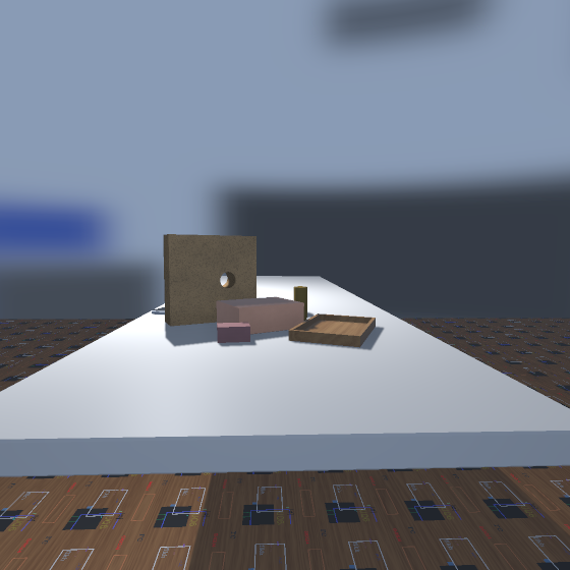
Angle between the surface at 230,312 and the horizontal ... 90 deg
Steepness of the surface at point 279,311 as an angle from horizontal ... 90 deg
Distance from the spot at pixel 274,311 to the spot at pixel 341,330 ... 5 in
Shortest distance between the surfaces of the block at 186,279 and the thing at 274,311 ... 1 in
